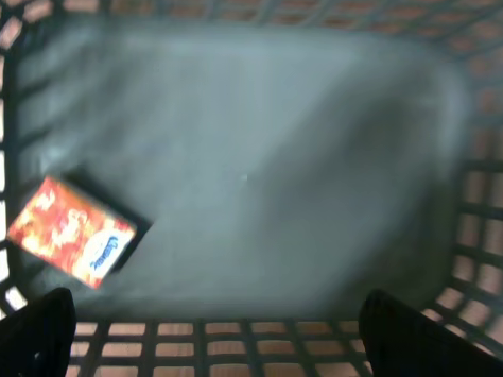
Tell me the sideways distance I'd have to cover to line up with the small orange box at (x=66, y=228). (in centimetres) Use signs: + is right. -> -10.6
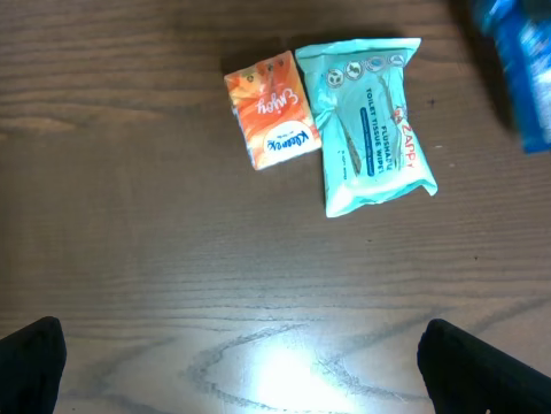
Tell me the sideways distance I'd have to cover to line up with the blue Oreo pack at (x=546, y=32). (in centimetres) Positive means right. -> 18.4
